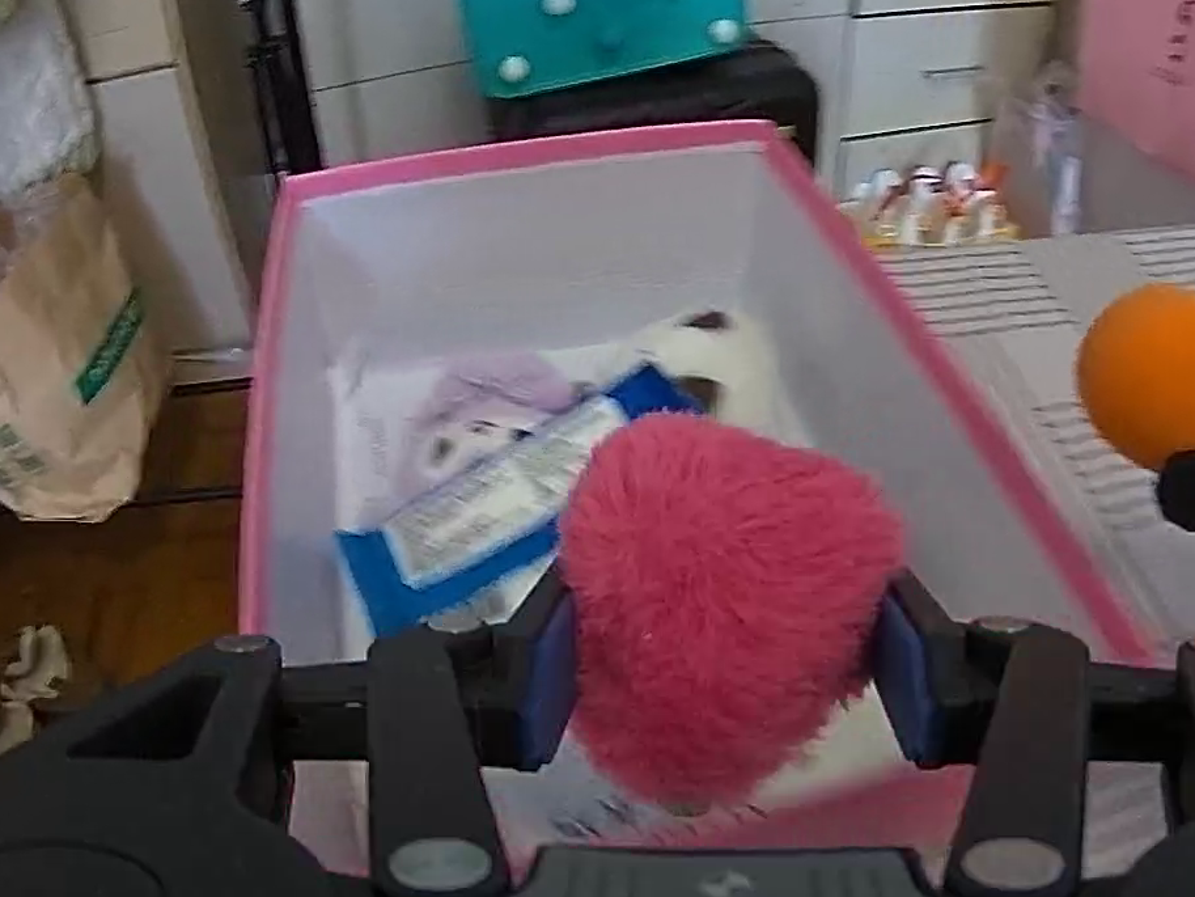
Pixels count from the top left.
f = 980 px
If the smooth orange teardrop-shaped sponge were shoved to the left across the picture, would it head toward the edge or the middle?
the middle

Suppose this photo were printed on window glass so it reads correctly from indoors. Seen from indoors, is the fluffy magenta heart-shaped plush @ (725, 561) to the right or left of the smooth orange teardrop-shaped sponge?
left

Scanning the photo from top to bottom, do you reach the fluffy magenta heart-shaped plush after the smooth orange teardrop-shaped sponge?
yes

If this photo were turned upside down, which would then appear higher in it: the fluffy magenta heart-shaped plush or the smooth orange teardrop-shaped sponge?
the fluffy magenta heart-shaped plush

